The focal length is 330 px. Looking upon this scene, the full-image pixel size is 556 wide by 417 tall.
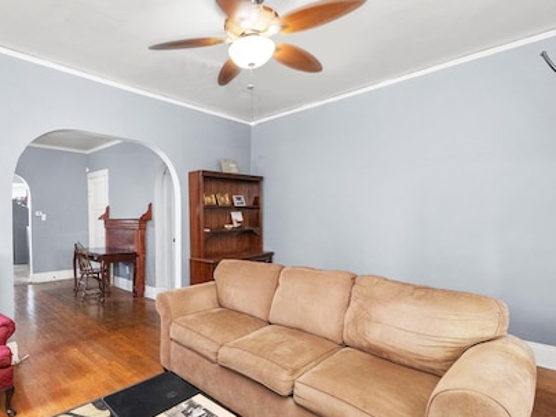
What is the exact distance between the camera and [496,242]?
333cm

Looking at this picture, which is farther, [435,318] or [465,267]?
[465,267]

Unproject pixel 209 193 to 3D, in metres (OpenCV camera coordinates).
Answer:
(-0.95, -0.20, 4.28)

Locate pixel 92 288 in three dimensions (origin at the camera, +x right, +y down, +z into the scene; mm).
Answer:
(-3241, 1392, 5174)

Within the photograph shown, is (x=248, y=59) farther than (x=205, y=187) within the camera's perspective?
No

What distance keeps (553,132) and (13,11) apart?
4256mm

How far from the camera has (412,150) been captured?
3725 mm

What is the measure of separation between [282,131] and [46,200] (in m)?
4.78

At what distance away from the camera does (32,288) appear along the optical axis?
5015mm

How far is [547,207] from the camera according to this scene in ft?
10.3

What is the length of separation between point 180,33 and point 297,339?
2.43 metres

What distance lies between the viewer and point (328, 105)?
4268 mm

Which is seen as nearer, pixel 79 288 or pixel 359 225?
pixel 359 225

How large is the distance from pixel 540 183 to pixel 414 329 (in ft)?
6.58

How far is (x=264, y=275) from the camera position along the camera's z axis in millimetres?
2703

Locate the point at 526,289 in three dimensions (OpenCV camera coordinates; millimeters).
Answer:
(2012, 681, 3225)

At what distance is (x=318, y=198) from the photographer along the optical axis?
4.34 metres

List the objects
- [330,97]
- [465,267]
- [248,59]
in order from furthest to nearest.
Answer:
1. [330,97]
2. [465,267]
3. [248,59]

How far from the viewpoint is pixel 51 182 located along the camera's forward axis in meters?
5.74

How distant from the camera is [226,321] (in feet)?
8.08

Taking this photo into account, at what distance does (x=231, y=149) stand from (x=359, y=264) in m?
2.32

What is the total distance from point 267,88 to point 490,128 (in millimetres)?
2150

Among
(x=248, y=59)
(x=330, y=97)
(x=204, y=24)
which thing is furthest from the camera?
(x=330, y=97)
